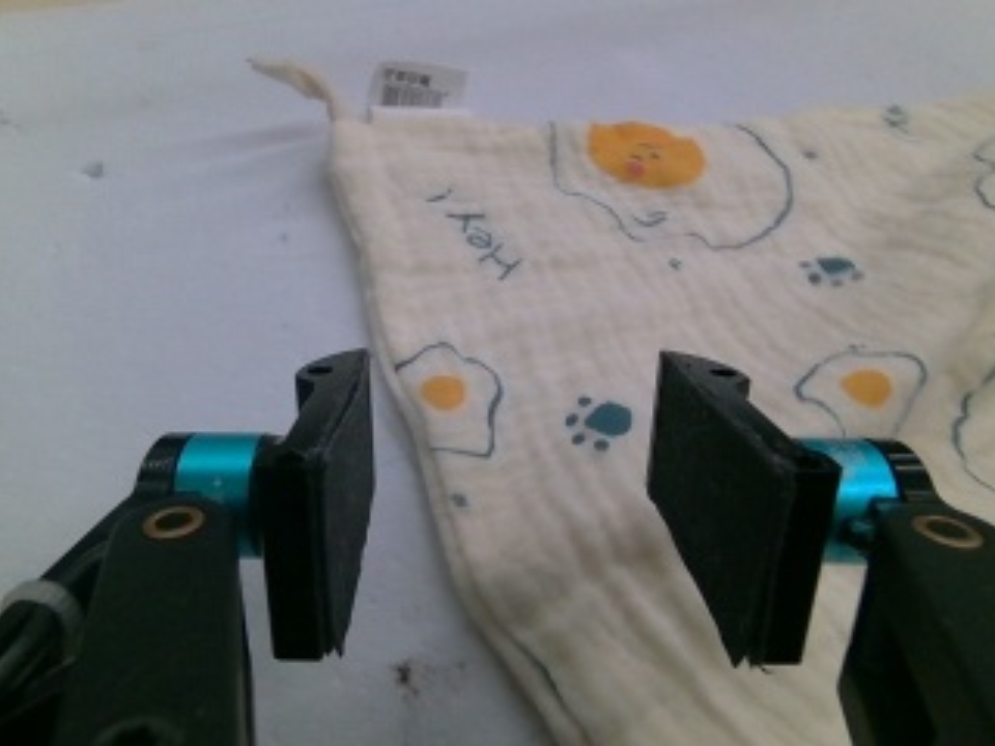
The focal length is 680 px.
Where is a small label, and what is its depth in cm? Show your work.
Location: (408, 85)
Endpoints: (371, 85), (464, 85)
Span in pixels = 464 - 371 = 93 px
Physical span ≈ 3.1 cm
Distance from the camera = focal length · physical span / span in pixels = 680 · 3.1 / 93 = 22.7 cm
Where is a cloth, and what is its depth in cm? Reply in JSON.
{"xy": [853, 250], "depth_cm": 19.9}
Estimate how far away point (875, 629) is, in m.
0.066
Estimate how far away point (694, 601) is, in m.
0.131
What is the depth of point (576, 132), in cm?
21.9
